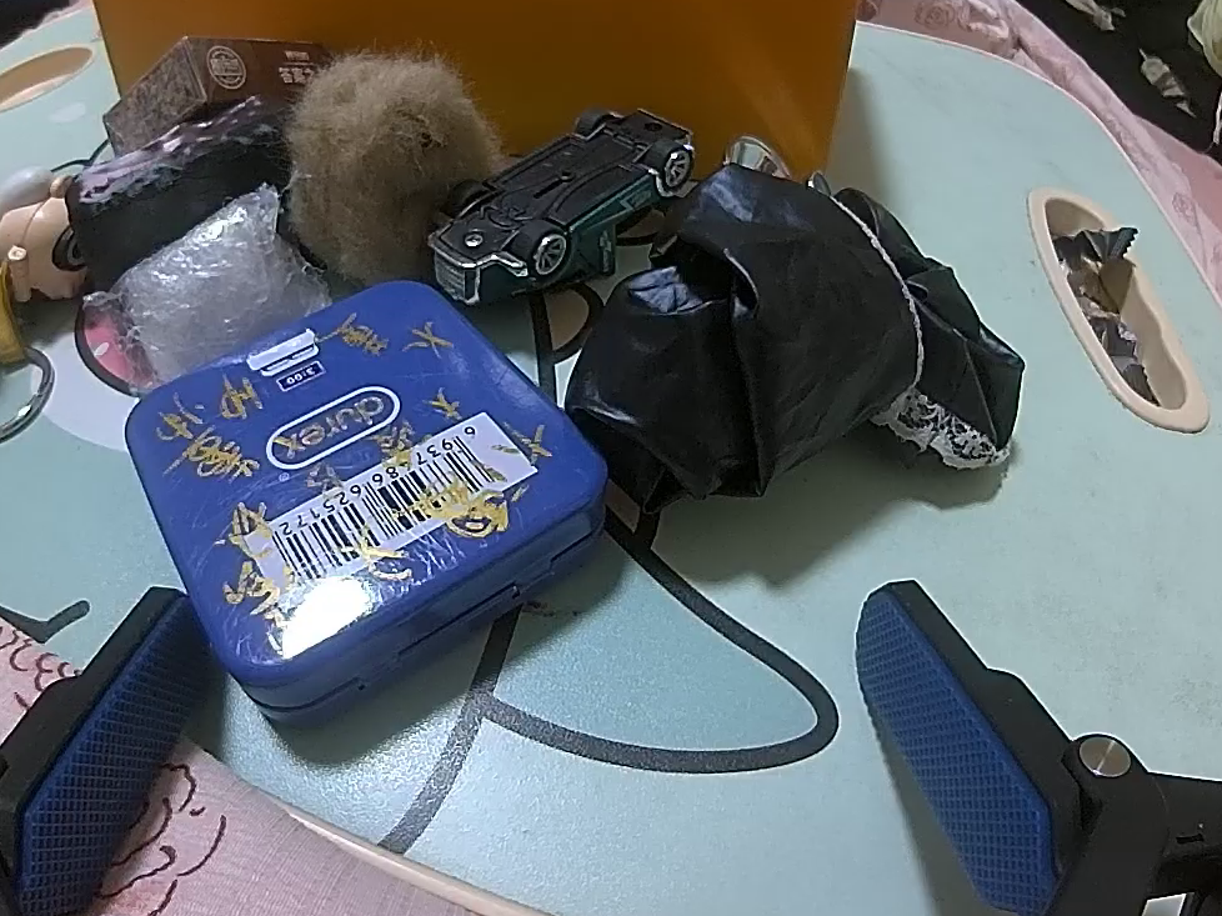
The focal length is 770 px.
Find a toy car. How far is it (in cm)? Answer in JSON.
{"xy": [542, 224], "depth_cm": 14.9}
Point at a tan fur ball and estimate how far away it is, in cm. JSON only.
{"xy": [382, 134], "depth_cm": 14.3}
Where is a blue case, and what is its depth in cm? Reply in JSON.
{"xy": [355, 490], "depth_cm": 11.1}
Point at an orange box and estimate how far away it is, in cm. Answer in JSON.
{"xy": [695, 4], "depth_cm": 17.0}
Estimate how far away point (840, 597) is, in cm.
11.7
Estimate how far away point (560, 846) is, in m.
0.090
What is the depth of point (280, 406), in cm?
12.3
